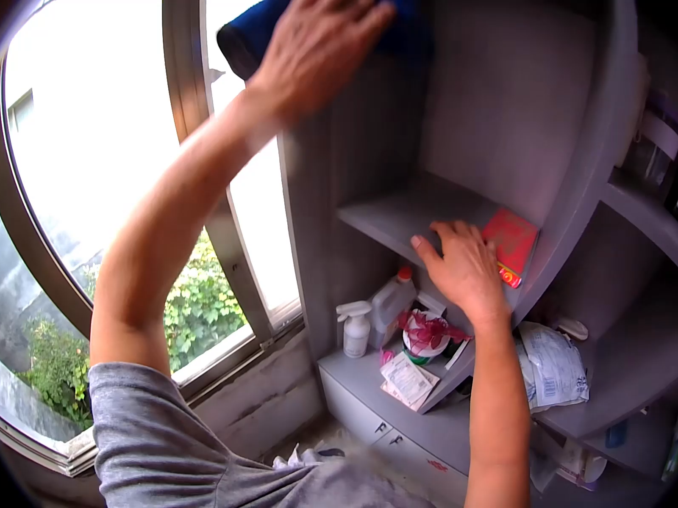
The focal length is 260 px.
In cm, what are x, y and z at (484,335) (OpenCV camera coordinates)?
(15.2, 8.7, 23.4)

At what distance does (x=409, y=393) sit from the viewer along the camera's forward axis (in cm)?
61.4

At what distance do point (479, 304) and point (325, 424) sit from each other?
3.824 ft

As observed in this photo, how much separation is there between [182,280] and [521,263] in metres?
2.542

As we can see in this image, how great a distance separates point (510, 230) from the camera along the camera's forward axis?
1.196 ft

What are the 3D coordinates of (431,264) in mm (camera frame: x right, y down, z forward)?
(110, 12, 294)

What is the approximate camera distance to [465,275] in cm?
26.0

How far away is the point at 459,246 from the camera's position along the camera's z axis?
0.912 feet

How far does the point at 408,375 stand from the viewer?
646 mm

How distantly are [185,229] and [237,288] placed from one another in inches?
10.34

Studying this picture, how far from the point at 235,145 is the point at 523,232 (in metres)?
0.438

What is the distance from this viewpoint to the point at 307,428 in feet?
3.510

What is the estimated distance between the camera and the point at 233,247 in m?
0.373

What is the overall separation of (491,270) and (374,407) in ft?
1.726

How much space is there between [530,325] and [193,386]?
0.671m

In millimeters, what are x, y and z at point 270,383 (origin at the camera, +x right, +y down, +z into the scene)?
(-196, 361, 647)

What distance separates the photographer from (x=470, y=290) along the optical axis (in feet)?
0.823

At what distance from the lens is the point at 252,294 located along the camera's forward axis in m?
0.449
